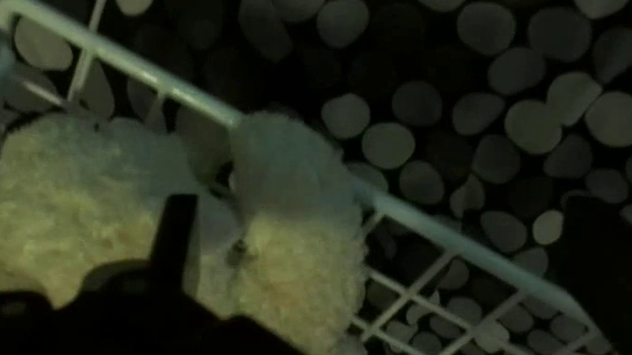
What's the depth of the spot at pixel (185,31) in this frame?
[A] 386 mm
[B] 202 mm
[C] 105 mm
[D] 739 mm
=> A
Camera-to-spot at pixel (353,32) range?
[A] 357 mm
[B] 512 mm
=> A
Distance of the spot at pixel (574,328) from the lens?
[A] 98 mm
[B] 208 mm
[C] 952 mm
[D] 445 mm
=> D
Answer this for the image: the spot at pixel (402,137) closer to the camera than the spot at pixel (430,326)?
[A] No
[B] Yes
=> B
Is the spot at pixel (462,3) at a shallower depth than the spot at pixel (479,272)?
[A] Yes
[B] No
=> A
